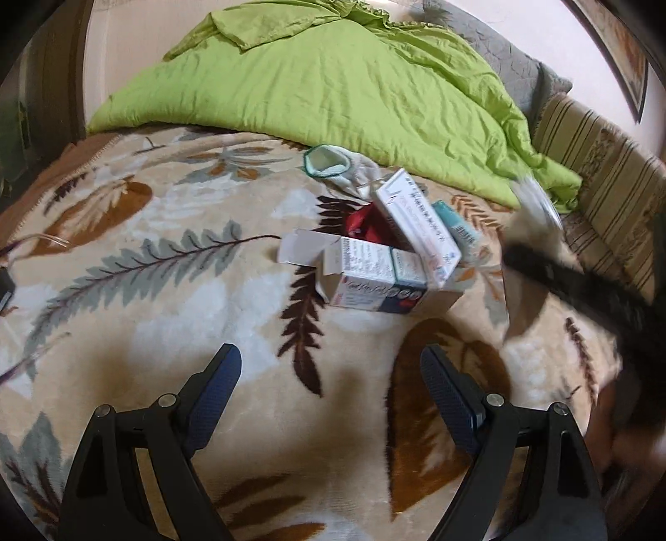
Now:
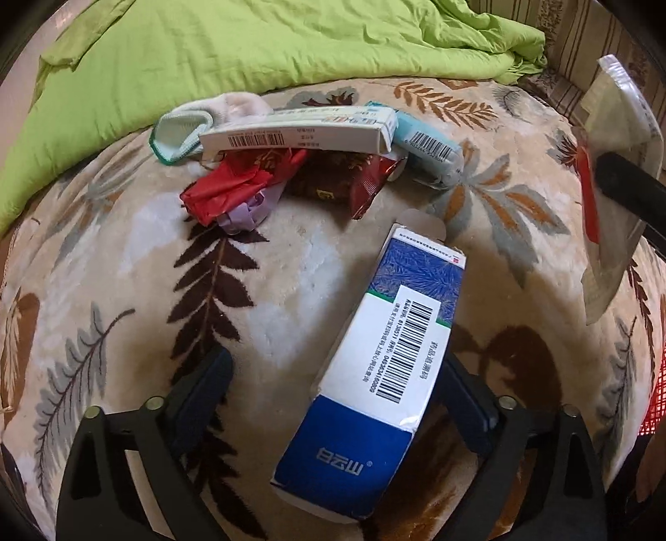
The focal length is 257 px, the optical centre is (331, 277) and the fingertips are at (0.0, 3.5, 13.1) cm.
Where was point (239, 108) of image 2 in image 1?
[365, 168]
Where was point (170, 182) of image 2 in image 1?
[312, 187]
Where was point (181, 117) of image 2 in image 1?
[333, 153]
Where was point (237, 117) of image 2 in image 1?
[362, 173]
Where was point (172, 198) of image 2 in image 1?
[312, 196]
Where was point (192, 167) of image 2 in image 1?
[322, 185]
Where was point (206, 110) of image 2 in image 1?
[348, 159]
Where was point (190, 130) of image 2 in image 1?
[331, 164]
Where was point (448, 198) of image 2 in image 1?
[463, 271]
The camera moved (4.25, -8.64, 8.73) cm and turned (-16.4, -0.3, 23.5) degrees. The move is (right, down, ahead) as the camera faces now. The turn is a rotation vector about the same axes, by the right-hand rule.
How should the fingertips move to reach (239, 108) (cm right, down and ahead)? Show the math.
Same point in image 1: (365, 168)
Lens distortion: too large to triangulate
Depth ≈ 15.9 cm
Right of the camera ≈ -7.2 cm
Down from the camera ≈ -13.2 cm
From the fingertips = (right, down, depth) − fingertips = (-7.2, -13.2, 15.9) − (0.0, 3.5, 13.1) = (-7.2, -16.7, 2.8) cm
Between the fingers? no
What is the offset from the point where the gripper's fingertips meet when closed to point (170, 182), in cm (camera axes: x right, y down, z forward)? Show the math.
Same point in image 1: (312, 187)
Lens distortion: too large to triangulate
Depth ≈ 14.9 cm
Right of the camera ≈ -11.6 cm
Down from the camera ≈ -6.8 cm
From the fingertips = (right, down, depth) − fingertips = (-11.6, -6.8, 14.9) − (0.0, 3.5, 13.1) = (-11.6, -10.3, 1.8) cm
Between the fingers? no
